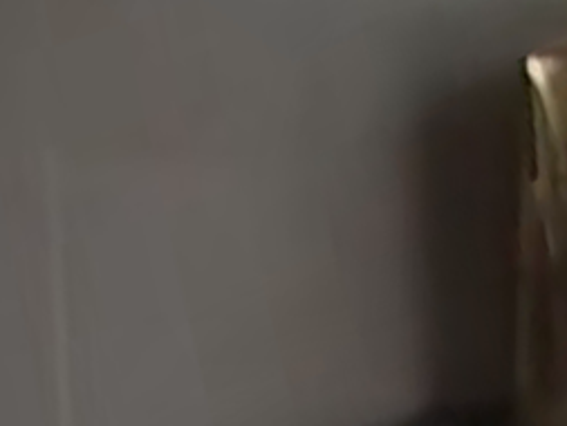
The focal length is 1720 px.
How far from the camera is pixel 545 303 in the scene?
68.8cm

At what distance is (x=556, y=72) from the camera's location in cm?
63.7

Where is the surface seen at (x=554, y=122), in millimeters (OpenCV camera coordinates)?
(100, -34, 641)

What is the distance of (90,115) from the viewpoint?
0.820 metres

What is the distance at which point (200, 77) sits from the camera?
81.9 centimetres

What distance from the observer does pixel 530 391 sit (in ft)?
2.370

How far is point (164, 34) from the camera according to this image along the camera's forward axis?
784 millimetres

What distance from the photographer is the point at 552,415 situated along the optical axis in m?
0.720

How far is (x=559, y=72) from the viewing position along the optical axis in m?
0.638

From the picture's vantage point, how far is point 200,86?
2.705 ft
